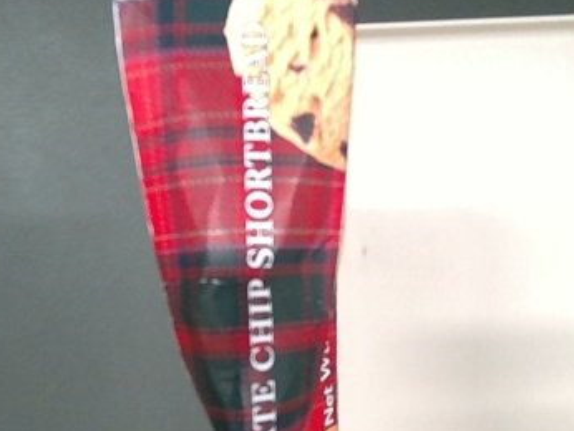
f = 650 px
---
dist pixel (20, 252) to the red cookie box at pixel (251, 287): 32 cm.
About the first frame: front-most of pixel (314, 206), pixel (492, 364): Pixel (314, 206).
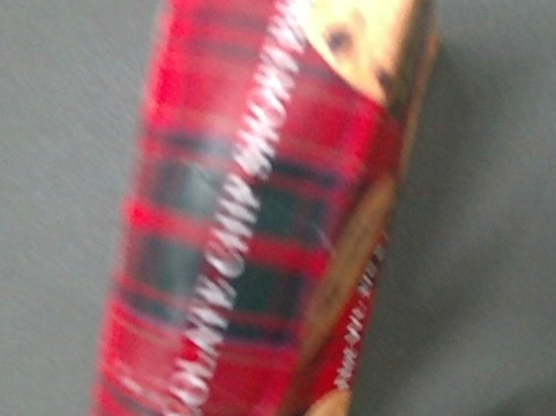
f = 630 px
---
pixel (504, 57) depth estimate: 17 cm.
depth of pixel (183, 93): 10 cm.
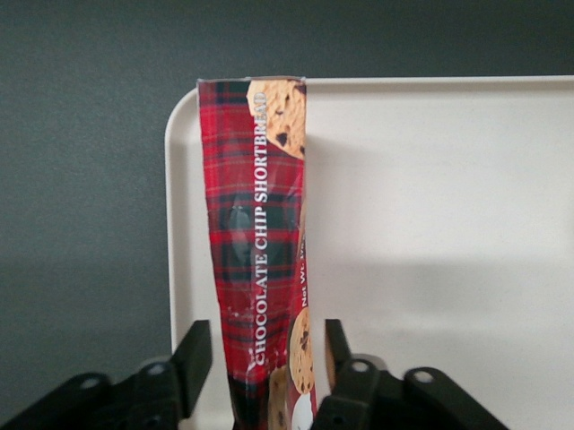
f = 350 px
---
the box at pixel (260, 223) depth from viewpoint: 11 cm.
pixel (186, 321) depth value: 21 cm.
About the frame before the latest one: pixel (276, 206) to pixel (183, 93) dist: 2 cm.
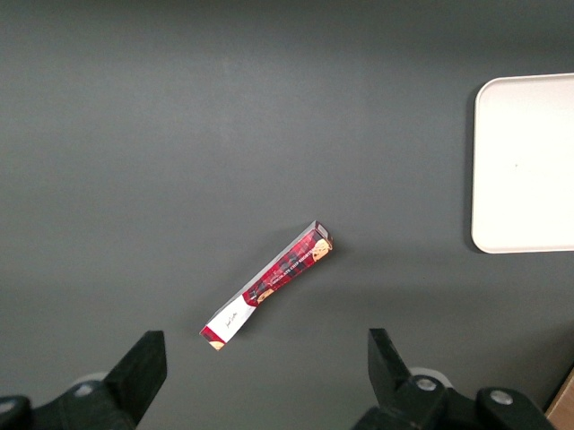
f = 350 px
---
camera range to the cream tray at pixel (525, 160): 53 cm.
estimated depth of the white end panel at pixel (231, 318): 51 cm.
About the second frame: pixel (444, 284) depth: 18 cm.
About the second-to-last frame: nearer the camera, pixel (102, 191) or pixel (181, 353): Pixel (181, 353).
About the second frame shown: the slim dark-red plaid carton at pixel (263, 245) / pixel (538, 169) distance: 11 cm.
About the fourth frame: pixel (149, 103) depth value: 55 cm.
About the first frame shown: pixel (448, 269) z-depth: 39 cm.
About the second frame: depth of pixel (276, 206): 10 cm.
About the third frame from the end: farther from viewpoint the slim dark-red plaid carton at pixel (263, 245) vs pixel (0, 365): Pixel (0, 365).
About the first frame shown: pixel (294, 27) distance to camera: 10 cm.
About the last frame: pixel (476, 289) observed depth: 57 cm.
